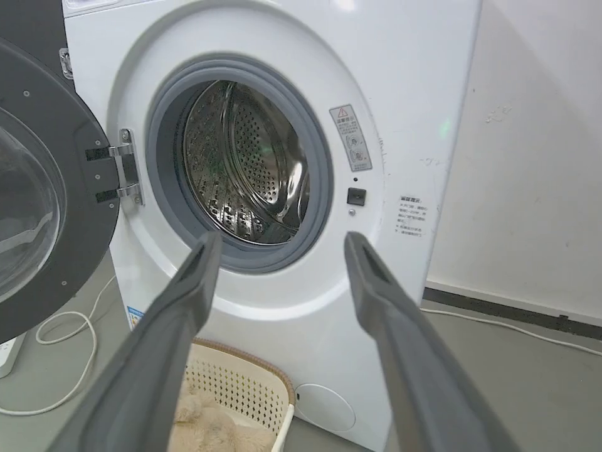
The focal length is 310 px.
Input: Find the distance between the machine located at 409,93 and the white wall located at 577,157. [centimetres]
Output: Close to 65.7 cm.
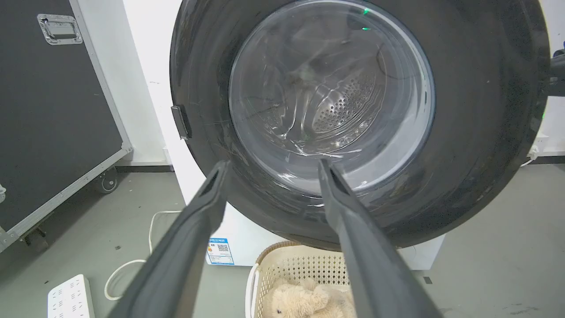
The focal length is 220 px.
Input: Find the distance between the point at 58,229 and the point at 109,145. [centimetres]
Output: Close to 39.9 cm.
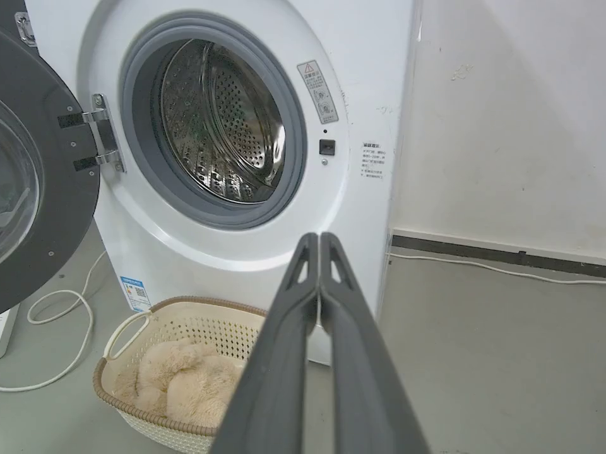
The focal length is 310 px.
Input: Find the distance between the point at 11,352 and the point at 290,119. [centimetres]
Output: Close to 87.9 cm.
